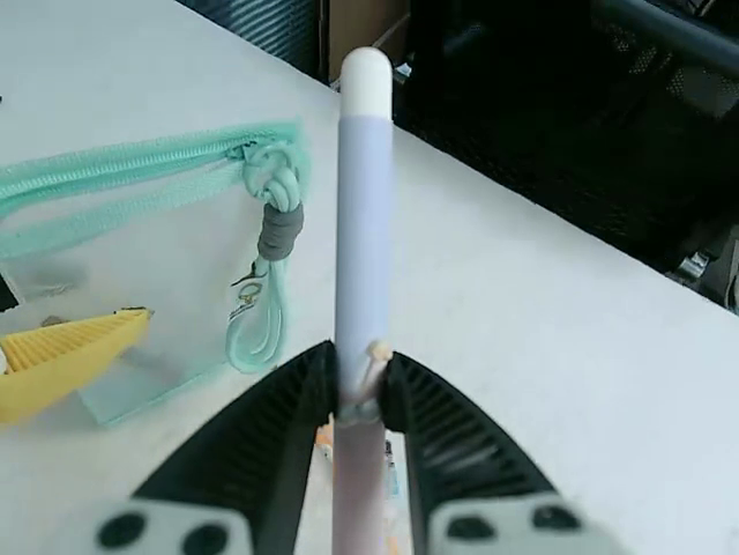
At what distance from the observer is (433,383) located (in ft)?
0.394

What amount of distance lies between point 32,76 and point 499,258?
0.456m

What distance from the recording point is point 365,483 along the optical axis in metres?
0.135

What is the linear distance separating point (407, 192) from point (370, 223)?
1.221 ft

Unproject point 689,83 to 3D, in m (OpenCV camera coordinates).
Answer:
(0.286, -0.180, 0.483)

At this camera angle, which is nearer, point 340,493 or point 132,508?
point 132,508

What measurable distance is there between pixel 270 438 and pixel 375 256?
5.1 cm

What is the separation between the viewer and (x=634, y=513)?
0.367 m

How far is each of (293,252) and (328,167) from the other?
0.105 meters

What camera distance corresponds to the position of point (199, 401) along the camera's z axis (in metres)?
0.348

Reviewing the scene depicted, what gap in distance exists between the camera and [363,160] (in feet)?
0.408

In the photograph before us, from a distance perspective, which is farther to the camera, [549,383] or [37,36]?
[37,36]

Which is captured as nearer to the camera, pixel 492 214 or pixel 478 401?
pixel 478 401

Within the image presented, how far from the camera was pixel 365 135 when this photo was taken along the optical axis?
12.4 cm

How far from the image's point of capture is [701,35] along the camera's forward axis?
1.380 ft

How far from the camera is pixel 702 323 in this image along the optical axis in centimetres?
47.6

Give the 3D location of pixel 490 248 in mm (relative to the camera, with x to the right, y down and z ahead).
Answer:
(99, -27, 474)

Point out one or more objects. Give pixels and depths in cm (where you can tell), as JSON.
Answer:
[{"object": "white-capped pale pen", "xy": [364, 231], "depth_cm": 12.6}, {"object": "pouch", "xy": [128, 191]}]
